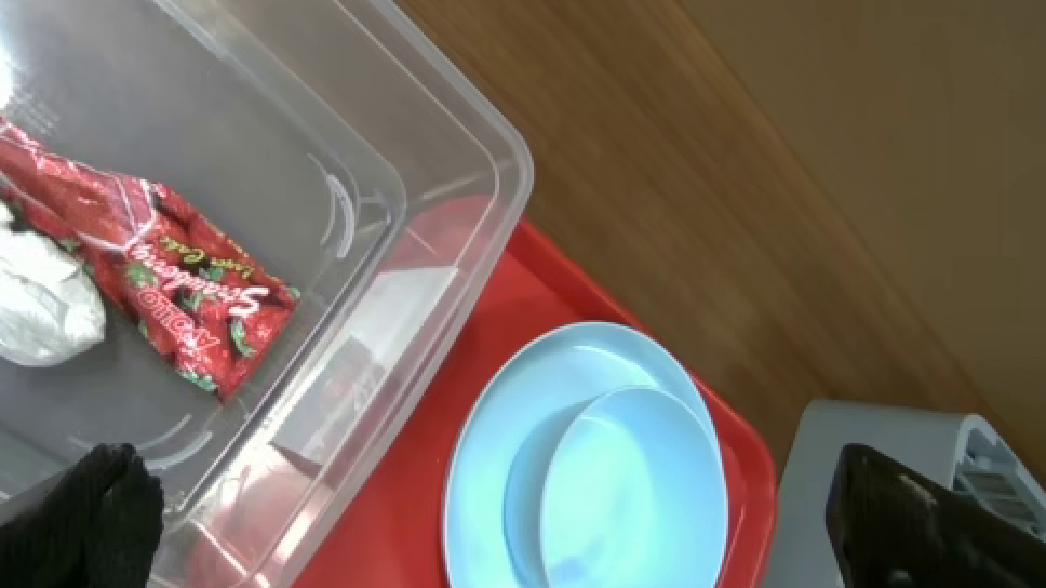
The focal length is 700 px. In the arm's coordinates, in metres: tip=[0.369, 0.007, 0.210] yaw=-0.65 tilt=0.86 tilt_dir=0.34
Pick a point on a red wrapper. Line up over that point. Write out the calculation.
Red wrapper: pixel (206, 305)
Going straight down, the gripper lands at: (187, 424)
Gap right in the image ≈ 0.000 m
Gap up in the image ≈ 0.045 m
Image right, in the arm's axes = (cos(yaw), sin(yaw)) = (cos(-0.65), sin(-0.65)) = (0.796, -0.605)
Image up, in the arm's axes = (-sin(yaw), cos(yaw)) = (0.605, 0.796)
Move = gap right × image right + gap up × image up = 0.000 × (0.796, -0.605) + 0.045 × (0.605, 0.796) = (0.027, 0.036) m
New position = tip + move = (0.369, 0.007) + (0.027, 0.036) = (0.396, 0.043) m
Distance to move = √(0.027² + 0.036²) = 0.045 m
Lined up already (within 0.02 m)? 0.045 ≥ 0.02, so no
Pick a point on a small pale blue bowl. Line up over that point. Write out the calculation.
Small pale blue bowl: pixel (614, 513)
Going straight down, the gripper lands at: (187, 424)
Gap right in the image ≈ 0.223 m
Gap up in the image ≈ -0.049 m
Image right, in the arm's axes = (cos(yaw), sin(yaw)) = (cos(-0.65), sin(-0.65)) = (0.796, -0.605)
Image up, in the arm's axes = (-sin(yaw), cos(yaw)) = (0.605, 0.796)
Move = gap right × image right + gap up × image up = 0.223 × (0.796, -0.605) + (-0.049) × (0.605, 0.796) = (0.148, -0.174) m
New position = tip + move = (0.369, 0.007) + (0.148, -0.174) = (0.517, -0.167) m
Distance to move = √(0.148² + (-0.174)²) = 0.228 m
Lined up already (within 0.02 m)? 0.228 ≥ 0.02, so no
